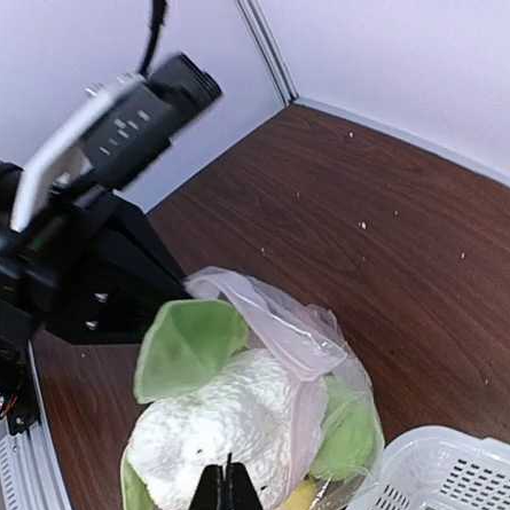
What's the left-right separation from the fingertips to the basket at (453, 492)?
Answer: Should be 18.4 cm right.
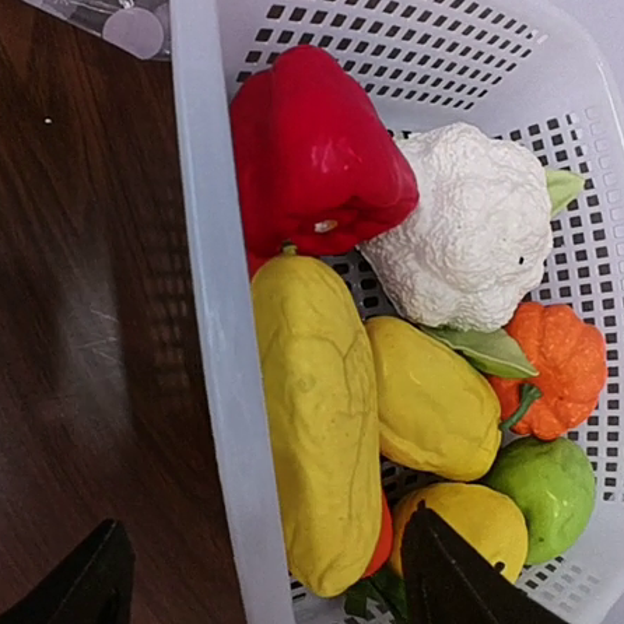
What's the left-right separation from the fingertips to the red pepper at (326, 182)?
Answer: Should be 2.0 cm right.
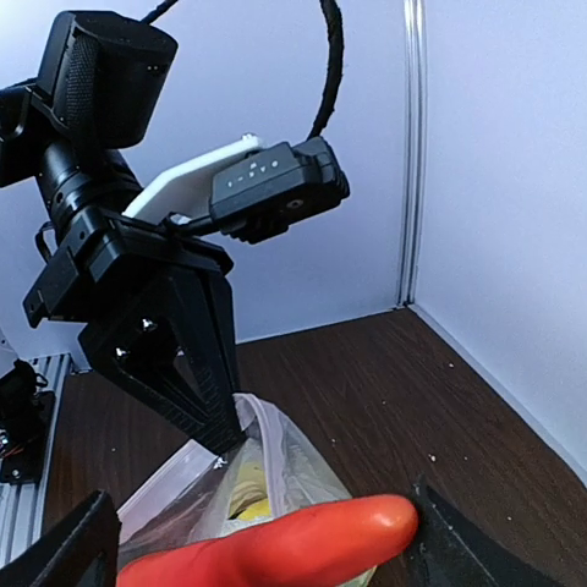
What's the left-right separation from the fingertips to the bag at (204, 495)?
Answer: Should be 2.5 cm left.
